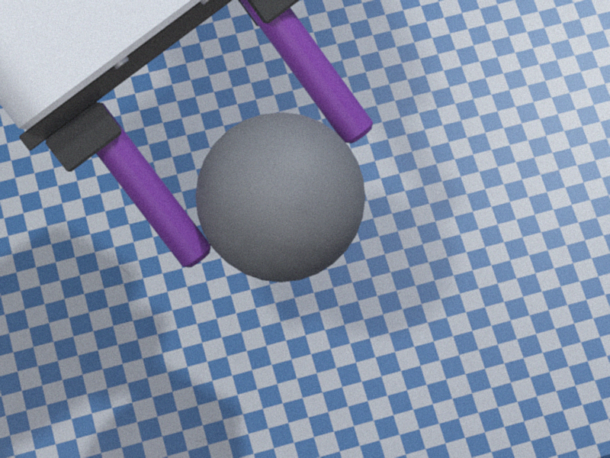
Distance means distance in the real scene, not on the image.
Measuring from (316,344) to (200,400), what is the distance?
0.052m

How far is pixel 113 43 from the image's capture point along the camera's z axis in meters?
0.452

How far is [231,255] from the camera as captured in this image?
47.9 cm

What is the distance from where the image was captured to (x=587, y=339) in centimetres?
59.9

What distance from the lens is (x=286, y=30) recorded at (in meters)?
0.482

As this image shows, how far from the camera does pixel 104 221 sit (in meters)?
0.613

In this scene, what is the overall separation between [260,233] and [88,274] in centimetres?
15.7

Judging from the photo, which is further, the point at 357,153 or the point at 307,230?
the point at 357,153

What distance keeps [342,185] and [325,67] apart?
0.136 feet

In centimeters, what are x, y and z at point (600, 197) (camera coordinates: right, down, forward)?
(12.5, -1.3, 62.1)

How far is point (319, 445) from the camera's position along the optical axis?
1.908ft

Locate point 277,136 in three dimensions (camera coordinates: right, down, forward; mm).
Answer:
(-9, -30, 471)

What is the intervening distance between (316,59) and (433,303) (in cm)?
15.5

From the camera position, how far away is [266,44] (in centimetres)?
64.3

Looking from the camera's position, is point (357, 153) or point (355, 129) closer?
point (355, 129)

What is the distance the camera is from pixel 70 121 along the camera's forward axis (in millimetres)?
468

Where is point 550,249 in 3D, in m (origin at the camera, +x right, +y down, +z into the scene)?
(0.102, 0.009, 0.612)

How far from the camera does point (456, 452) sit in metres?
0.582

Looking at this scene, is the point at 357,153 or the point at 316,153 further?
the point at 357,153

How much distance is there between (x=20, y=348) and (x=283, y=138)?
0.592 feet

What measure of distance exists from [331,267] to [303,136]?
0.143 m
